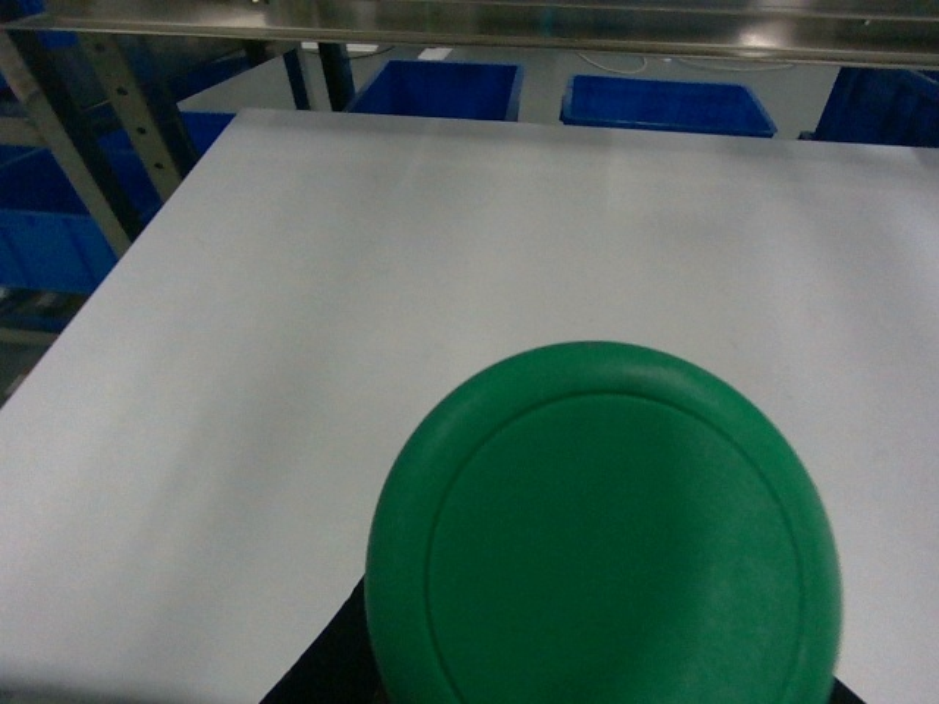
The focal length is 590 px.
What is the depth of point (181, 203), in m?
0.50
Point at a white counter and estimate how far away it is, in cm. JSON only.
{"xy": [295, 294], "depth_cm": 42.5}
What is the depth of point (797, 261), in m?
0.44
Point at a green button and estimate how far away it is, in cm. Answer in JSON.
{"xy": [605, 533], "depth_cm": 7.0}
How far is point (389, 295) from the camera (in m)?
0.42
